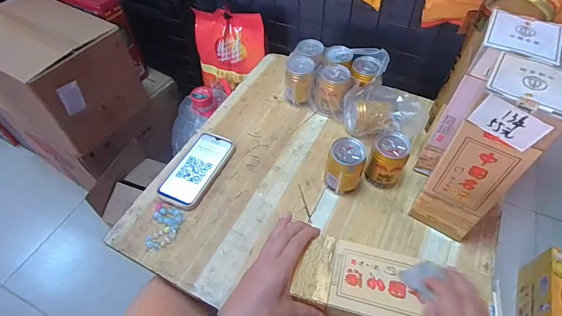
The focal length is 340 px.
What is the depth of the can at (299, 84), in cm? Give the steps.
Edge pixels: (301, 55), (295, 106)
Real size across the line of sight ≈ 11.2 cm
Apparent size = √((301 − 295)² + (106 − 55)²) = 51 px
Depth = focal length × real size / apparent size = 340 × 11.2 / 51 = 74.7 cm
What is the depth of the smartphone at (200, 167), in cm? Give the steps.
Edge pixels: (222, 136), (171, 204)
Real size across the line of sight ≈ 16.1 cm
Apparent size = √((222 − 171)² + (204 − 136)²) = 85 px
Depth = focal length × real size / apparent size = 340 × 16.1 / 85 = 64.4 cm
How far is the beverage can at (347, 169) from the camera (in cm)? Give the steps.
Edge pixels: (345, 137), (345, 193)
Real size across the line of sight ≈ 9.8 cm
Apparent size = 193 − 137 = 56 px
Depth = focal length × real size / apparent size = 340 × 9.8 / 56 = 59.5 cm
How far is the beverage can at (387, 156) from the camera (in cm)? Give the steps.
Edge pixels: (398, 132), (377, 187)
Real size across the line of sight ≈ 10.4 cm
Apparent size = √((398 − 377)² + (187 − 132)²) = 59 px
Depth = focal length × real size / apparent size = 340 × 10.4 / 59 = 59.9 cm
